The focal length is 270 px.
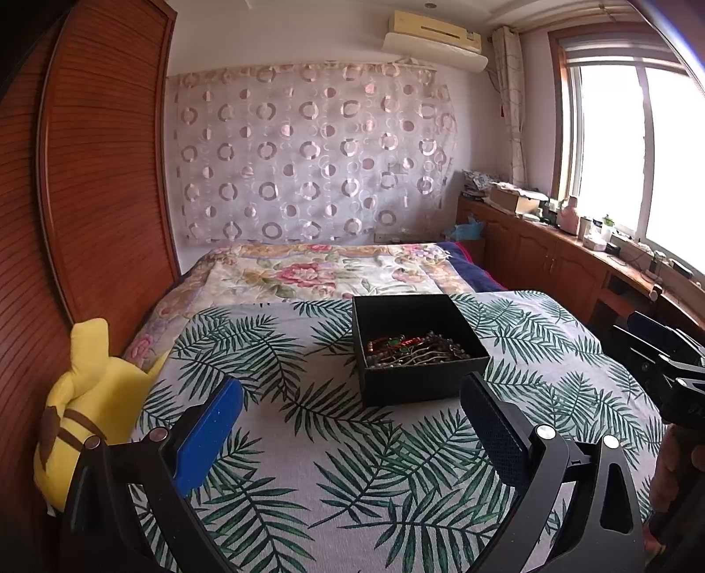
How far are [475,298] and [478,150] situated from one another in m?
2.184

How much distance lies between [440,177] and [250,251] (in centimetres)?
163.6

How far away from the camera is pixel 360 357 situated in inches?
10.69

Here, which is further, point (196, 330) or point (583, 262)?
point (583, 262)

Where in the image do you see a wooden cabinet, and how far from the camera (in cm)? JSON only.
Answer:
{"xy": [547, 253], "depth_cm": 127.2}

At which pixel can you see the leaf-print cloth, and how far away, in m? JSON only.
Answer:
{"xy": [309, 463], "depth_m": 0.200}

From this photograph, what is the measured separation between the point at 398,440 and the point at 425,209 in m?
2.182

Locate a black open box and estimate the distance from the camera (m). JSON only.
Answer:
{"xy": [419, 378], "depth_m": 0.240}

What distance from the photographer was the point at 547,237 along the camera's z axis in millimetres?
1249

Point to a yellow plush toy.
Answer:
(88, 406)

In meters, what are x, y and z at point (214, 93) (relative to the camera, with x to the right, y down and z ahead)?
(-1.043, -1.570, 1.406)

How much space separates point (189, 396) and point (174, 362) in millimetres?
70

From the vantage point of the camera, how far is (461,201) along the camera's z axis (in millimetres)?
2098

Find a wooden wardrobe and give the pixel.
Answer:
[88, 176]

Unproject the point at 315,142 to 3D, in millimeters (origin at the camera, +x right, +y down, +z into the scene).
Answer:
(-277, -1178, 1772)

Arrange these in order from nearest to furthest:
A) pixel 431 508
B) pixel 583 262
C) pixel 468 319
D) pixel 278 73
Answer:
pixel 431 508, pixel 468 319, pixel 583 262, pixel 278 73

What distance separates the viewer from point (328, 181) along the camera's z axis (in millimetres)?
1944

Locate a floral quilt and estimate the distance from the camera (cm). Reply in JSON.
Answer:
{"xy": [317, 268], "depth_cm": 126.6}

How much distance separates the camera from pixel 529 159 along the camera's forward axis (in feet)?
5.377

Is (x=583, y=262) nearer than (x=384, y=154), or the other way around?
(x=583, y=262)

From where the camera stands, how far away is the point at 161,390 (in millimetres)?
249

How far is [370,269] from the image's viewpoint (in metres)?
1.263

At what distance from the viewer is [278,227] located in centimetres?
204.3
